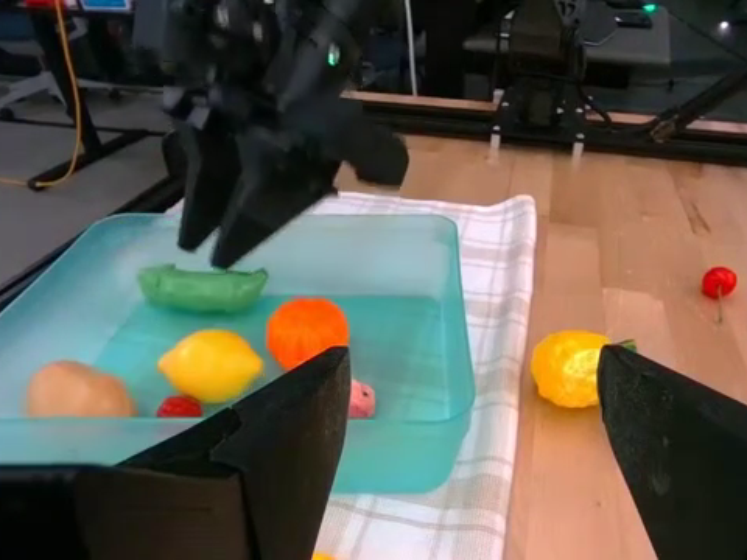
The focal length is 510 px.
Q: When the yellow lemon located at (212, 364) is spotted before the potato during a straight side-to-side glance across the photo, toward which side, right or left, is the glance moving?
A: left
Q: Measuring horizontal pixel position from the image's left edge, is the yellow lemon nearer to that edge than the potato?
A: no
